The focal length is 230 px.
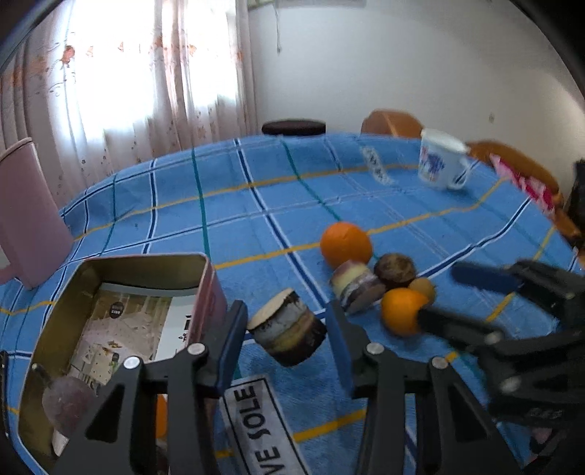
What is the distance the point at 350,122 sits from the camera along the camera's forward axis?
2.05 m

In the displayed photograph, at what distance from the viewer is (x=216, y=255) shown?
21.8cm

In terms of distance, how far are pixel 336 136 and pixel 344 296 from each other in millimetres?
337

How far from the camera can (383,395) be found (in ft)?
0.17

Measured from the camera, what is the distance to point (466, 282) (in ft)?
0.40

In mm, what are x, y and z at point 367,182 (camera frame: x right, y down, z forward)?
(135, -111, 342)

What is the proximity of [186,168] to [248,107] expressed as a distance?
2.11 metres

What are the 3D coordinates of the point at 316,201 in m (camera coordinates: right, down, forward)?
(0.041, -0.066, 0.295)

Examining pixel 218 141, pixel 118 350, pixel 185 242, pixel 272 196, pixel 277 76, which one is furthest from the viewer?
pixel 277 76

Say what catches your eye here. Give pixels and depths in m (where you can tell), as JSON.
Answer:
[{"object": "open metal tin", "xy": [109, 277], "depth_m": 0.169}, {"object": "dark fruit", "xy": [67, 406]}]

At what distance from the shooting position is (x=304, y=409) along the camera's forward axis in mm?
109

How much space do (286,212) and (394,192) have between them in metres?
0.18

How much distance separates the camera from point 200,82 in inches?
47.95

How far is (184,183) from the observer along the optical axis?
315mm

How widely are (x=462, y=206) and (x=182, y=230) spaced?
0.44 metres

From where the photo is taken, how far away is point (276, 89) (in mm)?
1962

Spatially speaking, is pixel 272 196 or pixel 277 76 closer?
pixel 272 196

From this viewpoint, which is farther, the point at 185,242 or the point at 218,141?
the point at 218,141
